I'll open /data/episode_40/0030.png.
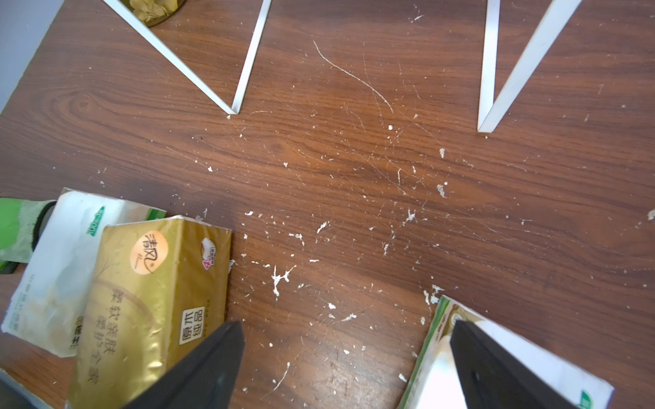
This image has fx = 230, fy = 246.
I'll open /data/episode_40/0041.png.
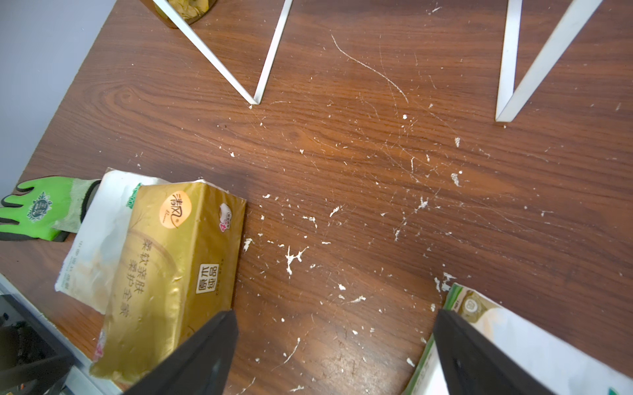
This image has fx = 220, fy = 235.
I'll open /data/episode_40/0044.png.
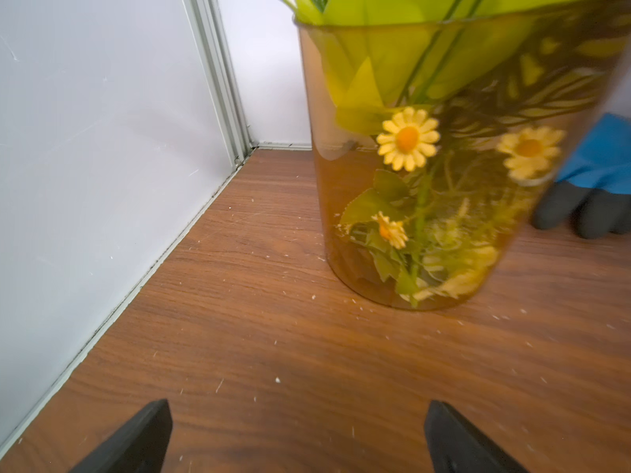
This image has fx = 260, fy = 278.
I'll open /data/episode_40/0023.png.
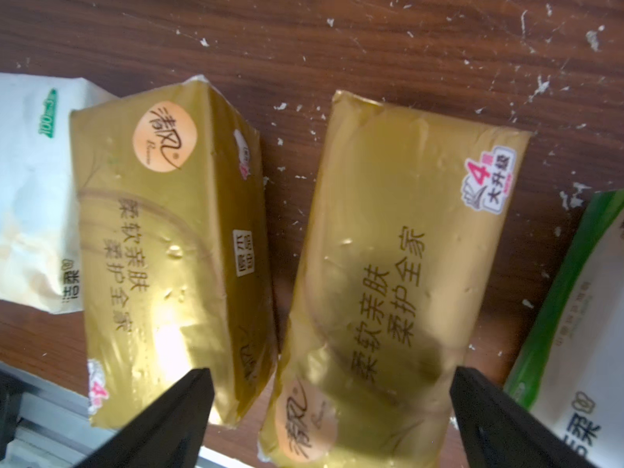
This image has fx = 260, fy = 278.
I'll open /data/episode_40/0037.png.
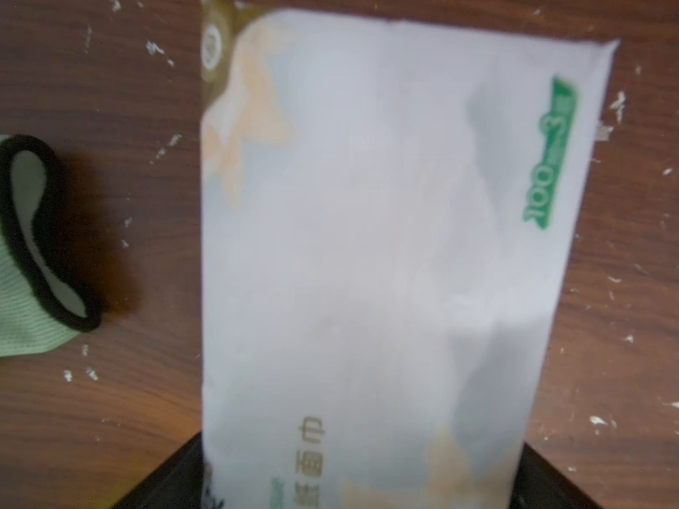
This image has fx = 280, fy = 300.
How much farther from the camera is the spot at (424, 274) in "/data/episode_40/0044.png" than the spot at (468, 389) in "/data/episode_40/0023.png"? 11.4 centimeters
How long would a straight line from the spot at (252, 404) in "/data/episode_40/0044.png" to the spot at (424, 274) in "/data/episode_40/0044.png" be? roughly 14.3 centimeters
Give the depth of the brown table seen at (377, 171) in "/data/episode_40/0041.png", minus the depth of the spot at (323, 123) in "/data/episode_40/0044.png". 8.9 centimeters
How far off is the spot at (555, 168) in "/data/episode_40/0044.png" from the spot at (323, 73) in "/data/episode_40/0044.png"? roughly 12.2 centimeters
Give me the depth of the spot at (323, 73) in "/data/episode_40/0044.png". roughly 13.3 centimeters
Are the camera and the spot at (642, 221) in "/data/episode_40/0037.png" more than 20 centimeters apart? nope
